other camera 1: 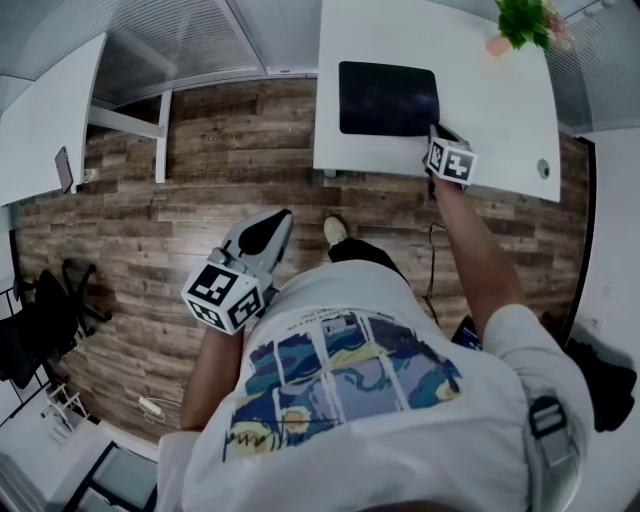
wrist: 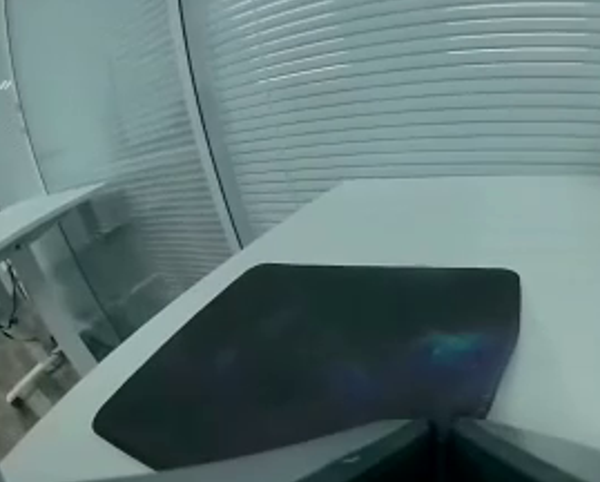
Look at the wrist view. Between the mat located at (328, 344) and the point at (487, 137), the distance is 440 mm.
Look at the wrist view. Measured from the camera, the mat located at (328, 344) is 237 mm away.
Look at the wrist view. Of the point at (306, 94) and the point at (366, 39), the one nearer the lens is the point at (366, 39).
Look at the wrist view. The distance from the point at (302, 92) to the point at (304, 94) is 6 mm.
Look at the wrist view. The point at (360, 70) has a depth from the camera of 560 mm.
